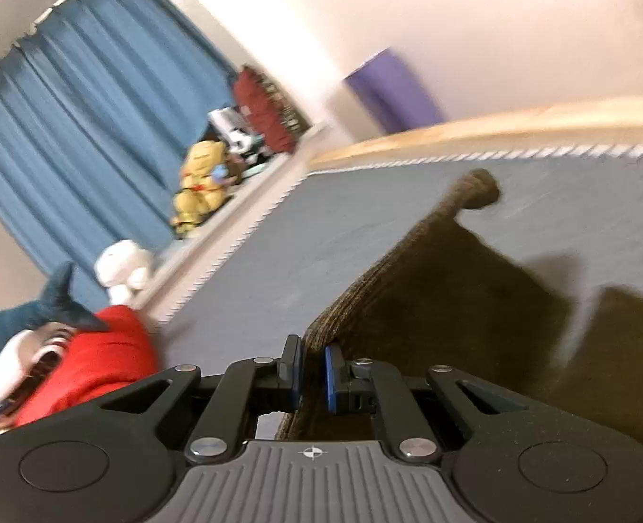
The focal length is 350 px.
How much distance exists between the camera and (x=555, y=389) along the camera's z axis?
229mm

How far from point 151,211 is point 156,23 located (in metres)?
1.09

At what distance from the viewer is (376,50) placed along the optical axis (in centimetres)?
101.2

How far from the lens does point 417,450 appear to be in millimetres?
56

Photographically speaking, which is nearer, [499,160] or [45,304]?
[499,160]

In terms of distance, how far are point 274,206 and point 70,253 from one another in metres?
1.26

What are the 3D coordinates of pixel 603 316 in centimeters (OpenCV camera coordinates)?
(25.0, 4.8, 23.7)

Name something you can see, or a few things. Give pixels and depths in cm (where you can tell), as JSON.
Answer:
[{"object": "grey bed", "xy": [294, 246], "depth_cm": 88.2}, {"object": "curled hem", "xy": [479, 182]}]

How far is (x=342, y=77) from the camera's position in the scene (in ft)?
4.10

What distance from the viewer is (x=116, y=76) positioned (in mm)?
1513

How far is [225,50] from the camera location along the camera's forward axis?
124.3 cm

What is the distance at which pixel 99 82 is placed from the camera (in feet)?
4.87

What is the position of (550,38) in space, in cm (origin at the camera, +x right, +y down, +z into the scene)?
(52.6, -50.9, 56.3)

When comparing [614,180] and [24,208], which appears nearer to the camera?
[614,180]

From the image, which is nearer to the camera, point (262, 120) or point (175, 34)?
point (262, 120)

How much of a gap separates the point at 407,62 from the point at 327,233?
24.43 inches

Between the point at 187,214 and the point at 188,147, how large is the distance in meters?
0.54

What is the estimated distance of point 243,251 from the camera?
118.6 cm
